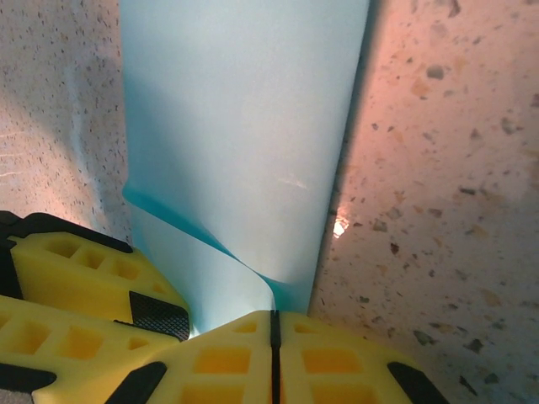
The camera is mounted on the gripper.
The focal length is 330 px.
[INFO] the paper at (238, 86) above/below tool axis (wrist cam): 6.2 cm up
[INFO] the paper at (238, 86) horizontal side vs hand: Left
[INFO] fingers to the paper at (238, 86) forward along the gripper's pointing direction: 2.5 cm
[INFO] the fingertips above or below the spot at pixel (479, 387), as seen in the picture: Above
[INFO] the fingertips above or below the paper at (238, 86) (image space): Below
